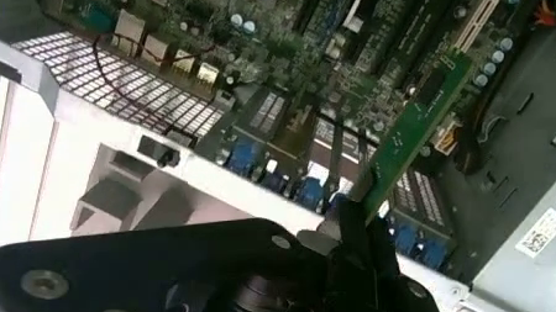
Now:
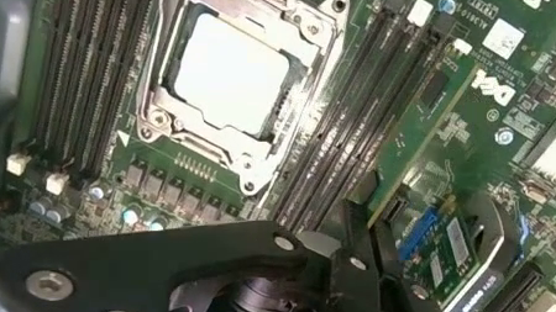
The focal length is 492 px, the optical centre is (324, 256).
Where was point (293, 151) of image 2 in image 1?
out of view
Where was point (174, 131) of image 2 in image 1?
out of view
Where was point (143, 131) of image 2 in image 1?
out of view
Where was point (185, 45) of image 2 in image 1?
out of view
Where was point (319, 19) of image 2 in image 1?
out of view
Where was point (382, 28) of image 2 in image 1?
out of view
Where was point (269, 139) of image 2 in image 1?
out of view
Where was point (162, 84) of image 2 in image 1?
out of view
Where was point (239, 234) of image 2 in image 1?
on the gripper
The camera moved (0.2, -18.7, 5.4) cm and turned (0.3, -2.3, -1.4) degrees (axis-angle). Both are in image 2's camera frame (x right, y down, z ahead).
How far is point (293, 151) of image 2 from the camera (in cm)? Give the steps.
Match in image 1: out of view, so can't triangulate
Depth ≈ 23.4 cm
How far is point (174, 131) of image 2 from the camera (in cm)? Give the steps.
Match in image 1: out of view, so can't triangulate
Depth ≈ 23.3 cm
